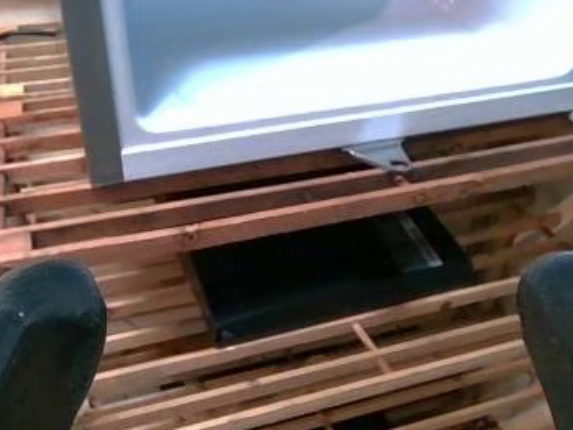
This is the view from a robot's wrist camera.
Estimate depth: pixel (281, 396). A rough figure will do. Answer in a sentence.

The depth of pixel (281, 396) is 54cm.

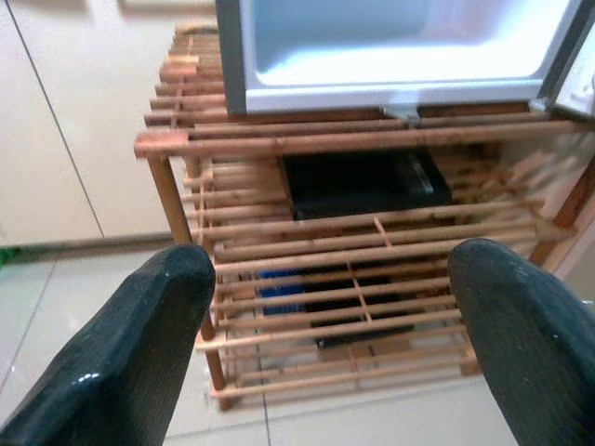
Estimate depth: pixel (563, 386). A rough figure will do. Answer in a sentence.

The depth of pixel (563, 386) is 6cm.

